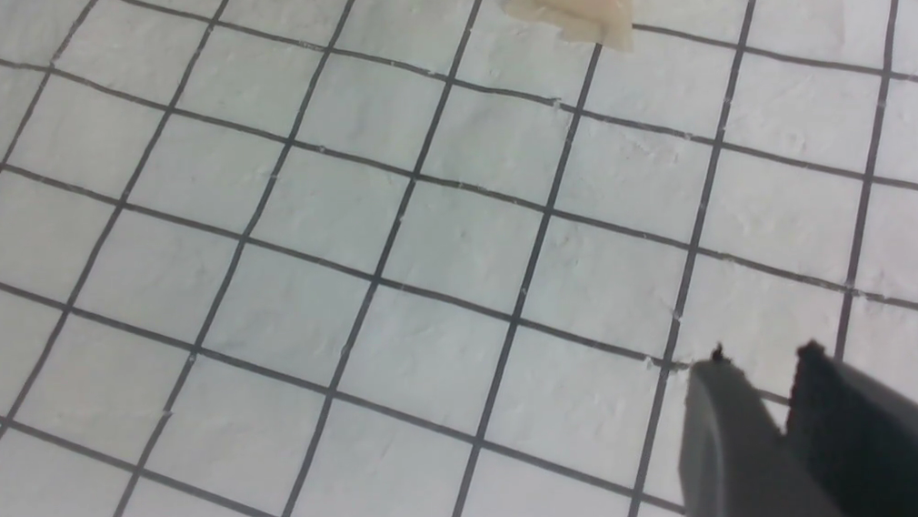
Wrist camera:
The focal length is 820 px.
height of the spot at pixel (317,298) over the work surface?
Its height is 0.0cm.
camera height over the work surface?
It's 25.4cm up.
